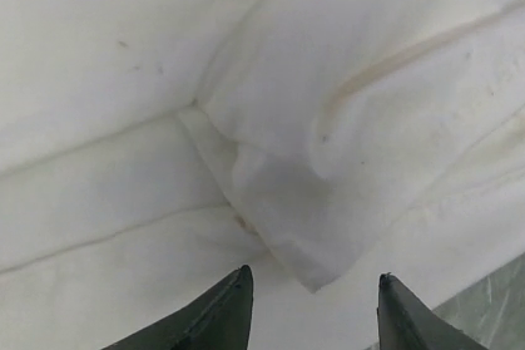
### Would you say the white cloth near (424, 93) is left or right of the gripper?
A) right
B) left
A

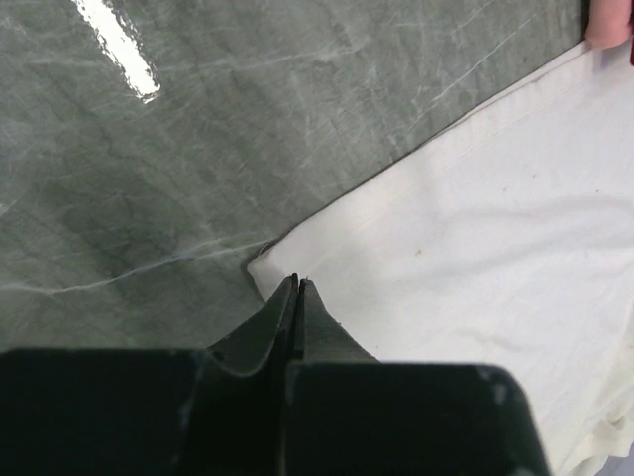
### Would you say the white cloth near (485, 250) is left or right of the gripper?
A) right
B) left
A

